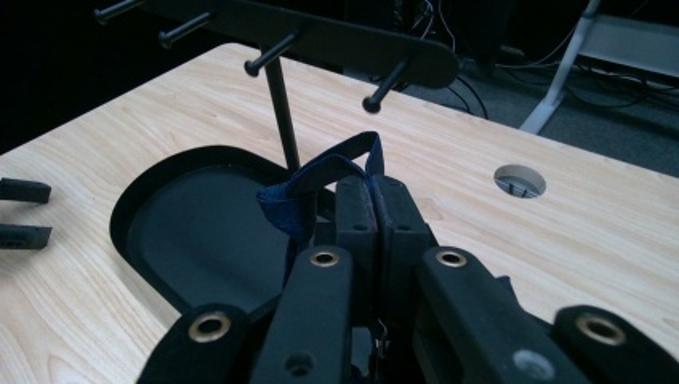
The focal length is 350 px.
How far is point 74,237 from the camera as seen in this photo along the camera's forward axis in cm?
34.2

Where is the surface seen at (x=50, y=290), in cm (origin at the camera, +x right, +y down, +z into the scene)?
(-25.3, 8.7, 30.3)

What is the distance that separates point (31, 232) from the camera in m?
0.316

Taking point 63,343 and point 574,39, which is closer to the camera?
point 63,343

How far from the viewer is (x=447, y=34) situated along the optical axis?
176.5cm

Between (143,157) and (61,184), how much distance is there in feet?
0.299

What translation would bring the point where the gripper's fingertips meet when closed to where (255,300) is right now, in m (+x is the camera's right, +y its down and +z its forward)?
(-0.076, 0.081, 0.168)

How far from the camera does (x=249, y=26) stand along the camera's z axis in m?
0.213

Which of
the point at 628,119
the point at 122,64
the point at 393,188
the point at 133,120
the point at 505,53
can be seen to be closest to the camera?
the point at 393,188

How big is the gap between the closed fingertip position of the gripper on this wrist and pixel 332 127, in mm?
339

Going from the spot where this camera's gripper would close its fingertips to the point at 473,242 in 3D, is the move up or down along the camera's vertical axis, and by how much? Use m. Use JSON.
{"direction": "down", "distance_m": 0.038}

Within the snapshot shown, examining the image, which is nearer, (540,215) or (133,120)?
(540,215)

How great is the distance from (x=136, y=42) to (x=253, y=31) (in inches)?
34.43

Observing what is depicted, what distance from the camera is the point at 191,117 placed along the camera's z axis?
0.479 meters

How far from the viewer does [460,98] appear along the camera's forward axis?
158.4cm

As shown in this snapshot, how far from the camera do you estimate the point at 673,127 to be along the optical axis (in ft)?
4.496

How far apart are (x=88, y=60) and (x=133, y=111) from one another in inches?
18.86

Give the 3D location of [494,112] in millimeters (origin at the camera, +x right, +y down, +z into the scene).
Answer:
(671, -342, 1502)

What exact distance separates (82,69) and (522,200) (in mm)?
963

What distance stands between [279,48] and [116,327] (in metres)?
0.251

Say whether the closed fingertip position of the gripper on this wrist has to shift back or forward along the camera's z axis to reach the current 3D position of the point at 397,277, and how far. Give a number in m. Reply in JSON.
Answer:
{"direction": "back", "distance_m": 0.032}

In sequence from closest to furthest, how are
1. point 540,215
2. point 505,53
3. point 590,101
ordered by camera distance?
1. point 540,215
2. point 590,101
3. point 505,53

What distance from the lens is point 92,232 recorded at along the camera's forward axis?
0.345 m

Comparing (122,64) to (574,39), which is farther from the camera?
(574,39)

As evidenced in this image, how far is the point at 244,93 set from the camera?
0.512 metres

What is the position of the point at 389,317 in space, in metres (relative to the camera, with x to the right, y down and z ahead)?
(0.012, 0.030, 0.082)
